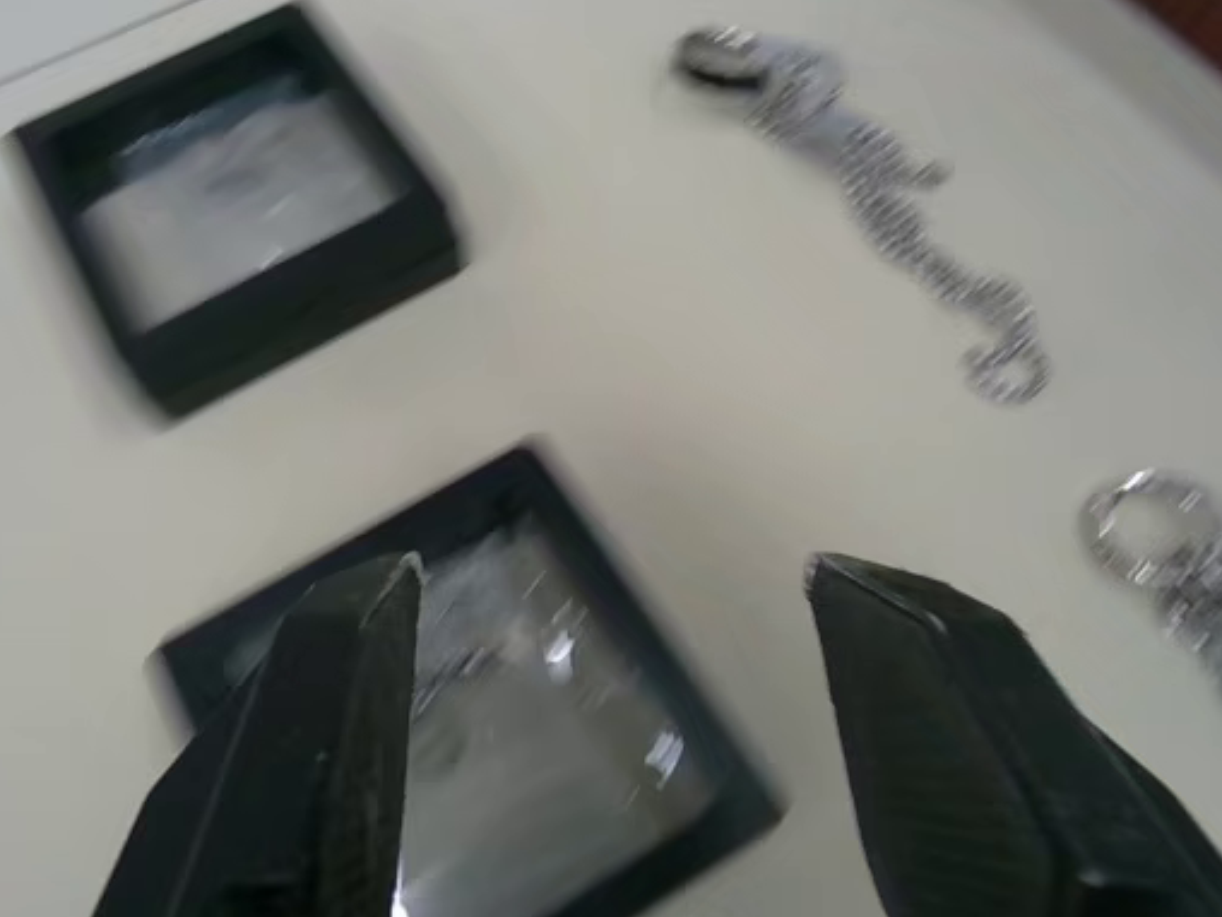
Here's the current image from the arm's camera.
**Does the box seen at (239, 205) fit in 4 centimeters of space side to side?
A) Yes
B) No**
B) No

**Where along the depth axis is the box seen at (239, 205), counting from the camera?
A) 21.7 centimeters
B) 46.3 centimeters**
A) 21.7 centimeters

